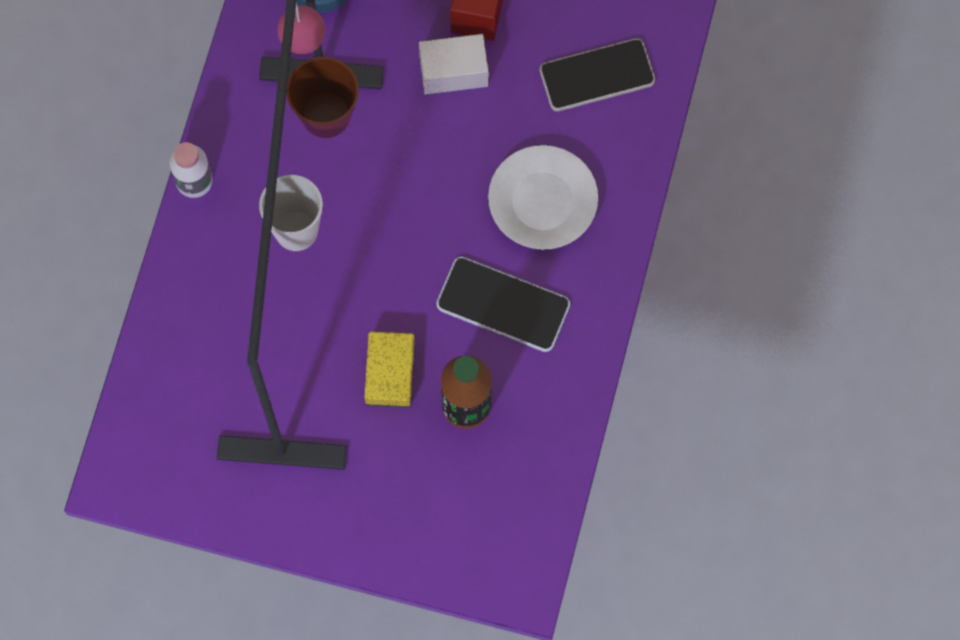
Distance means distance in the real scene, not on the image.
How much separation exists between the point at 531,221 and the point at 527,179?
57mm

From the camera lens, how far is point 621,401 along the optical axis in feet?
13.133

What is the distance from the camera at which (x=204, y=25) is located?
4.177 meters

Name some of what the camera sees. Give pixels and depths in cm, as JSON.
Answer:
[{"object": "phone", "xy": [503, 304], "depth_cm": 321.7}, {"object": "block", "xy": [453, 64], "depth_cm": 325.8}]

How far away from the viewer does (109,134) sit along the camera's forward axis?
13.531 ft

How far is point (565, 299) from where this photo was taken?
3219 mm

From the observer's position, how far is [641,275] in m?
3.237

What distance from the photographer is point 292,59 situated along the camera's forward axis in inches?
130.12

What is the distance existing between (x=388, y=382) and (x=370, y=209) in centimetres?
24.4

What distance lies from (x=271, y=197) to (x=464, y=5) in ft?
1.893

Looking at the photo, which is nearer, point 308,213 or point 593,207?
point 308,213

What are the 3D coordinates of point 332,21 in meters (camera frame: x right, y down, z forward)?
(-0.194, -0.393, 3.332)

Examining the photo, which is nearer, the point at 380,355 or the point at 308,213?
the point at 308,213

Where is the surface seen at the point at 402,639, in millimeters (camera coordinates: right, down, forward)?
(-119, 492, 3898)

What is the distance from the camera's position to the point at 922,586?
392.3cm

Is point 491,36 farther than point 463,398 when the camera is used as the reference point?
Yes

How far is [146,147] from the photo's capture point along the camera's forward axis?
411.8 cm

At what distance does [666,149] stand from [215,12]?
1.163 m
